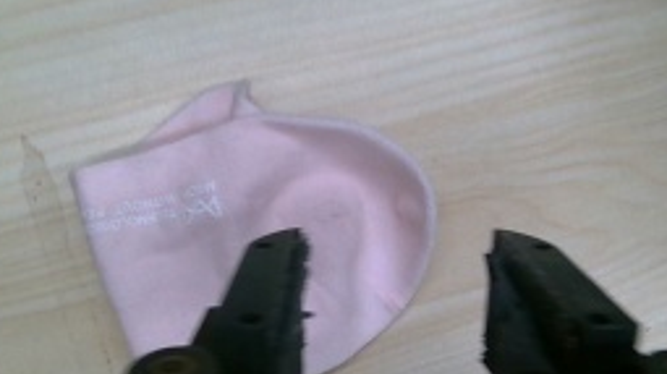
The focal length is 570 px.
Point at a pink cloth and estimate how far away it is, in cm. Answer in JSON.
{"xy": [241, 173], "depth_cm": 16.5}
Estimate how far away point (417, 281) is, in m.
0.186
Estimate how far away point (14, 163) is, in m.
0.180
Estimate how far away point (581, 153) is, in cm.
19.2
